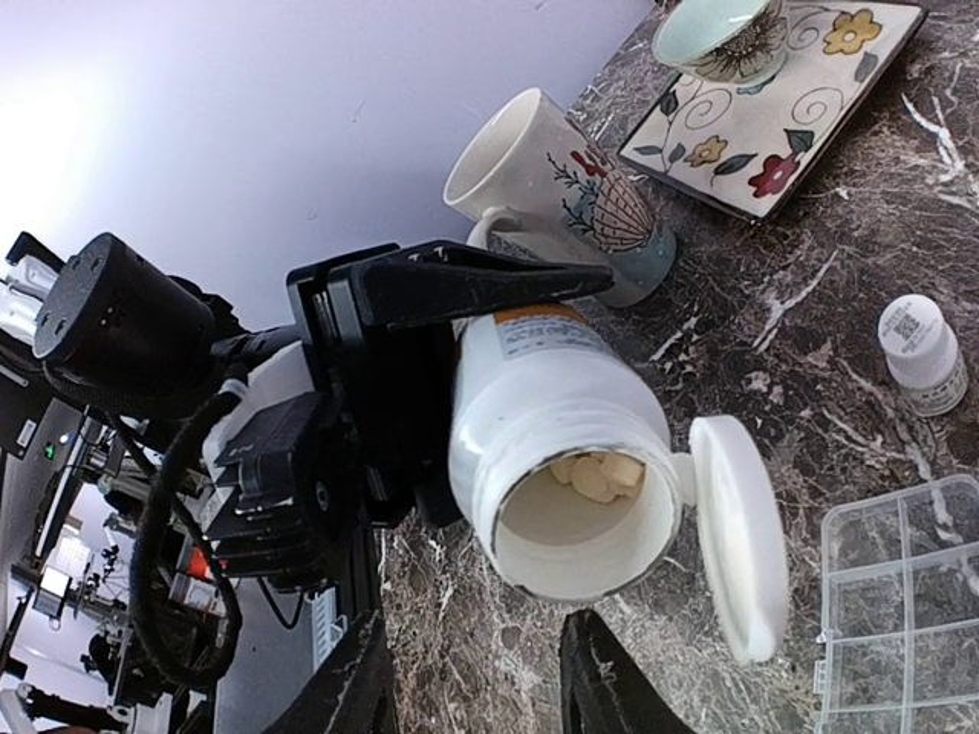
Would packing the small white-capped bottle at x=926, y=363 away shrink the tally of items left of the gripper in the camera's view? No.
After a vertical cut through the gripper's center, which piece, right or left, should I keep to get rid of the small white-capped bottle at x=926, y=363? Left.
